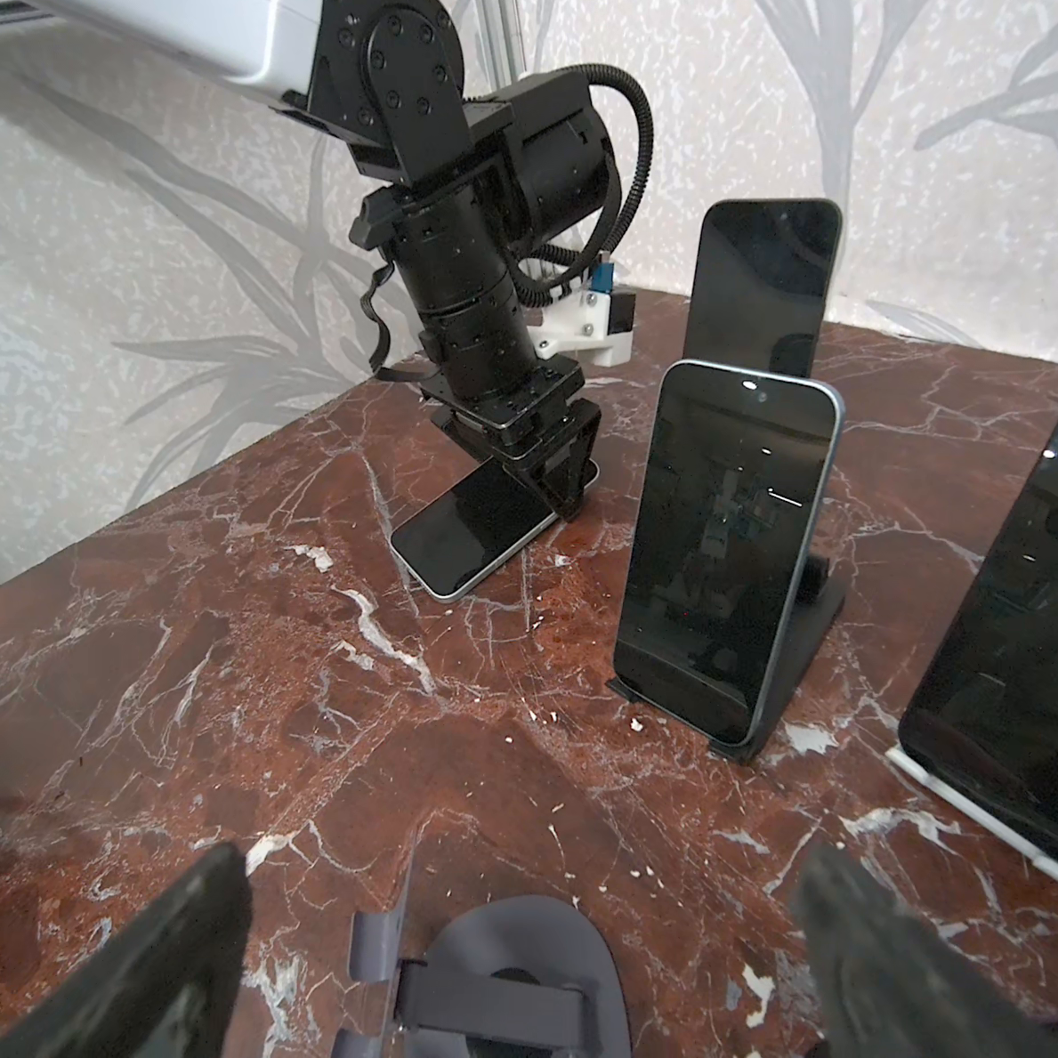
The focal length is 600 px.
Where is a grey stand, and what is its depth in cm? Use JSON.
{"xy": [517, 933], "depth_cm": 24.3}
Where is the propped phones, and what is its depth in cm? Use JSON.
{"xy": [727, 545], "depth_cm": 24.5}
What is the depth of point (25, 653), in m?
0.441
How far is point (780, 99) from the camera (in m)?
0.528
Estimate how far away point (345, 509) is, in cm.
49.1
